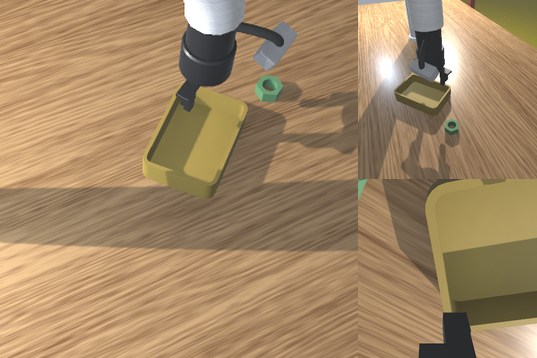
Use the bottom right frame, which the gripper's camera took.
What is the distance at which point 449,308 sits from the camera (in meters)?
0.171

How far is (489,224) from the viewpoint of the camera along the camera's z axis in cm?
18.1

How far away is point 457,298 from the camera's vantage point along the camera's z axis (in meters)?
0.210

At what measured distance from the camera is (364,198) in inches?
6.56
